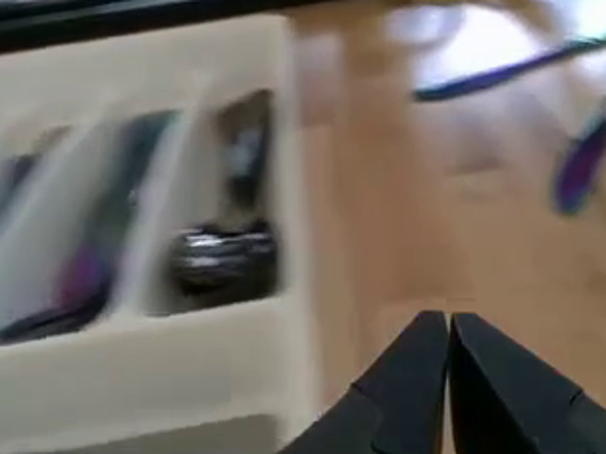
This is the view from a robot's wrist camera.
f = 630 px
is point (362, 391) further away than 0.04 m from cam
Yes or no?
Yes.
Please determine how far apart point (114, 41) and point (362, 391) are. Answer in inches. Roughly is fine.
16
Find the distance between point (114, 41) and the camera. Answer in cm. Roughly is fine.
43
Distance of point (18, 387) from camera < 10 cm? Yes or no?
No.
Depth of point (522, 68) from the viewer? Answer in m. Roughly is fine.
0.42
